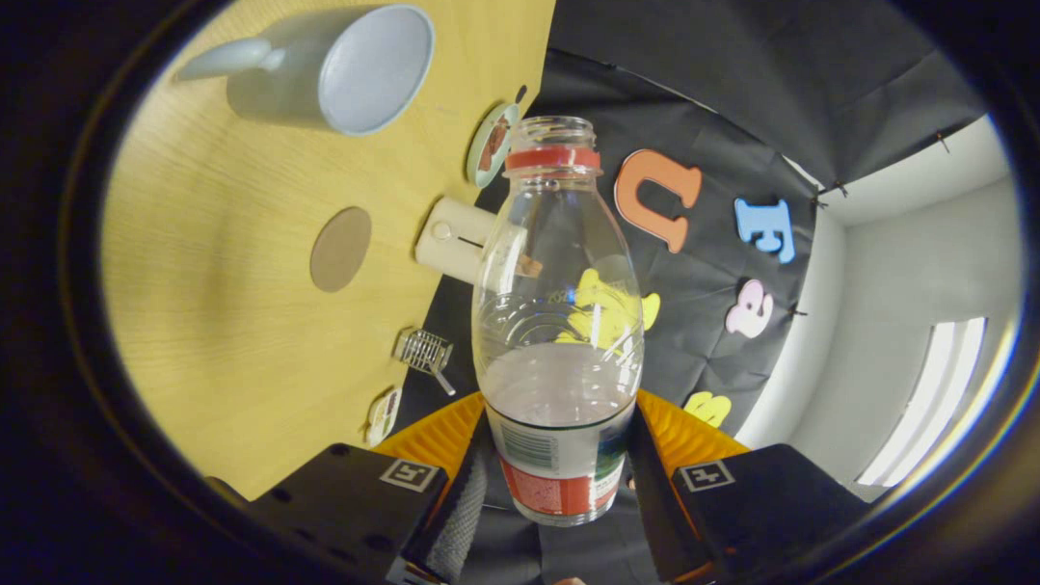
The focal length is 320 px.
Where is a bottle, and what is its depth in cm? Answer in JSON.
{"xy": [557, 296], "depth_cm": 9.1}
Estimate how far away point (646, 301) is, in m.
0.945
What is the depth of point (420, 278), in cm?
52.3
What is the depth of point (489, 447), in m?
0.107
